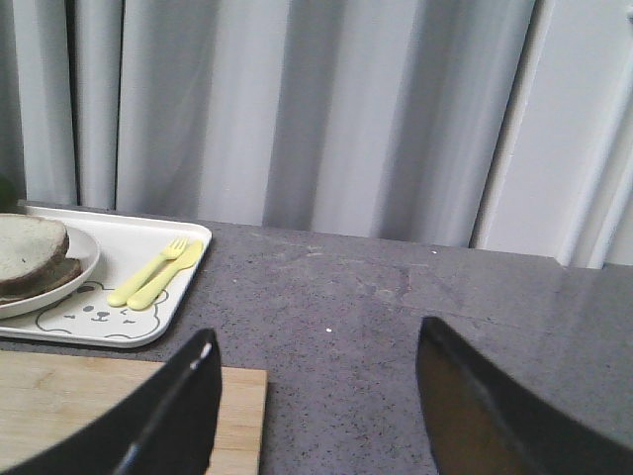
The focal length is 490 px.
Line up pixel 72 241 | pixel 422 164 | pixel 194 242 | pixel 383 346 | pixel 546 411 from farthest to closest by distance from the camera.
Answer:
pixel 422 164, pixel 194 242, pixel 72 241, pixel 383 346, pixel 546 411

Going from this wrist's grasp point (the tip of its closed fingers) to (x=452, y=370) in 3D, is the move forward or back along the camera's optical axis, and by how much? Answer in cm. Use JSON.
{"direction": "back", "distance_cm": 2.8}

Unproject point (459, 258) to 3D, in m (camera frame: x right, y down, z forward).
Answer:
(0.214, 0.048, 0.717)

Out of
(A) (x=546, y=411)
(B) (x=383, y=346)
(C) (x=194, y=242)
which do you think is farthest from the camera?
(C) (x=194, y=242)

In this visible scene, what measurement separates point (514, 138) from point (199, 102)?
1.488 ft

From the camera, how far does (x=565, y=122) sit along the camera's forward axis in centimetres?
66.5

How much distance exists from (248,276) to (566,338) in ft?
1.227

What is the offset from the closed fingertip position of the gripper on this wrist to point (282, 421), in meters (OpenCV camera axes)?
(-0.028, 0.126, 0.280)

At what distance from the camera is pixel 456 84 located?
0.681m

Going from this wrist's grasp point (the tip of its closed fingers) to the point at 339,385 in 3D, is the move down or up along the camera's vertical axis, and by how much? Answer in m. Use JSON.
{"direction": "down", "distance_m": 0.112}

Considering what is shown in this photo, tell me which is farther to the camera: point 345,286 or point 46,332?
point 345,286

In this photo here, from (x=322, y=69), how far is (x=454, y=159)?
0.231 metres

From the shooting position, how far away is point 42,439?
0.335m

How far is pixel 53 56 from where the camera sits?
646 millimetres

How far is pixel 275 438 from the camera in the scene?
38.0 centimetres

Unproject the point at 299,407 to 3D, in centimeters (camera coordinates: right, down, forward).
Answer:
(-1.2, 15.2, 41.2)

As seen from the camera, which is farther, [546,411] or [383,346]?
[383,346]

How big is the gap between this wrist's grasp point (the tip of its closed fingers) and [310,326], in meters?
0.411

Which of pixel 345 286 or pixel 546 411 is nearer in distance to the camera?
pixel 546 411

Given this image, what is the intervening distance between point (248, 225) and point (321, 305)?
0.230 metres

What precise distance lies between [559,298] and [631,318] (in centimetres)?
8.4

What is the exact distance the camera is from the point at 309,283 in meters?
0.603

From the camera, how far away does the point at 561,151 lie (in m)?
0.682

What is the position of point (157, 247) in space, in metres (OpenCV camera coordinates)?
(-0.201, 0.028, 0.632)

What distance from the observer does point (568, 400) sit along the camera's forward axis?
46.0 centimetres

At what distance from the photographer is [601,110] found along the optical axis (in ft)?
2.161

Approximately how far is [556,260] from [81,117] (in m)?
0.727
